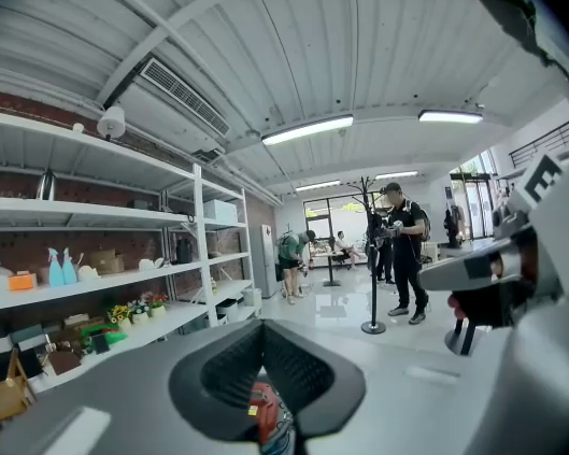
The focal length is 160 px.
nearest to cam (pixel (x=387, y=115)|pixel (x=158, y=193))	pixel (x=158, y=193)
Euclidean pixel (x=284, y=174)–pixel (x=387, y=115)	261 centimetres
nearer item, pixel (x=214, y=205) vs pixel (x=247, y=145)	pixel (x=214, y=205)
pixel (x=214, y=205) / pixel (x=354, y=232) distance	467 centimetres
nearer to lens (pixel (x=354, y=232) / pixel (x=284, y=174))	pixel (x=284, y=174)
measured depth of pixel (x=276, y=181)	413 centimetres
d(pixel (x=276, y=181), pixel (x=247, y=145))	187 centimetres
